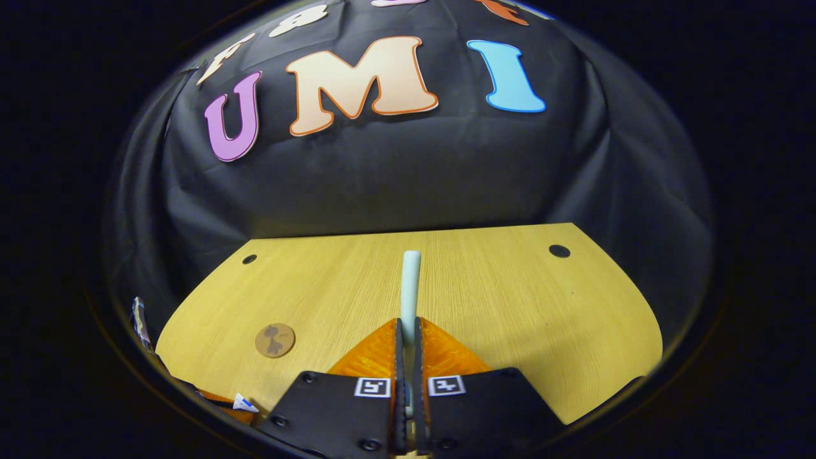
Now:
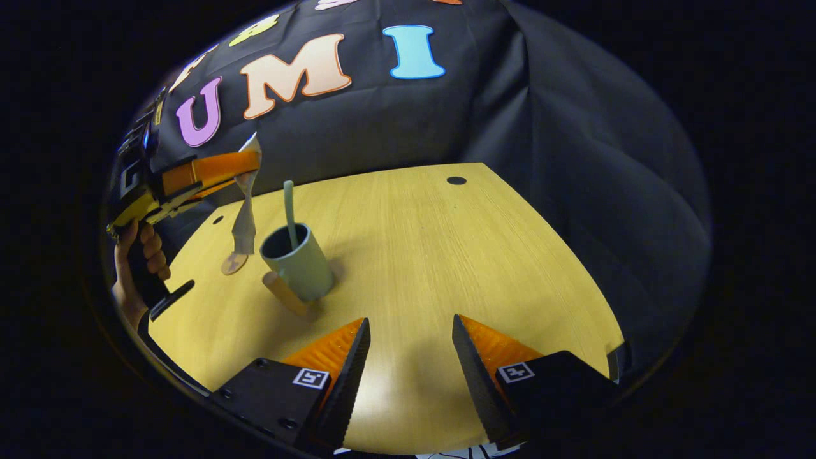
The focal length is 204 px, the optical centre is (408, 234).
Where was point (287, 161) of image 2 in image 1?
[346, 201]
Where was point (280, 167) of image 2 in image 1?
[333, 206]
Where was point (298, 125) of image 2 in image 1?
[363, 154]
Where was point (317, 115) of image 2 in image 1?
[391, 143]
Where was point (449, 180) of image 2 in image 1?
[551, 249]
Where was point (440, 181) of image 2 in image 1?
[542, 251]
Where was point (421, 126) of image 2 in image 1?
[518, 174]
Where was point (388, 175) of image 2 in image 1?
[478, 234]
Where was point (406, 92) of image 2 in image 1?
[505, 127]
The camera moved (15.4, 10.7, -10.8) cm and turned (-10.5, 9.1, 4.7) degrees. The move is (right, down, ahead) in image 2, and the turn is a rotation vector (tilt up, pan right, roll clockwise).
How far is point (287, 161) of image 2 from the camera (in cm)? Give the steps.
Match in image 1: (346, 201)
Lens distortion: too large to triangulate
Estimated depth ≈ 56.5 cm
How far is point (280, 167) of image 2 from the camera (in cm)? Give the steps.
Match in image 1: (333, 206)
Lens distortion: too large to triangulate
Estimated depth ≈ 57.2 cm
